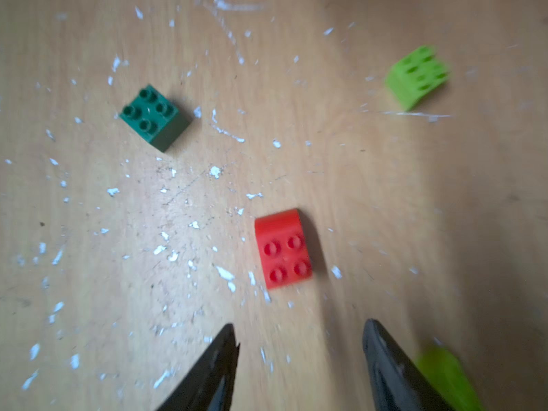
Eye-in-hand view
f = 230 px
The depth at the lime green studded brick near <418, 73> is 17.7 cm.
In the photo, the lime green studded brick near <418, 73> is found to the right of the gripper.
In the wrist camera image, pointing straight at the lime green studded brick near <418, 73> requires the gripper to move up.
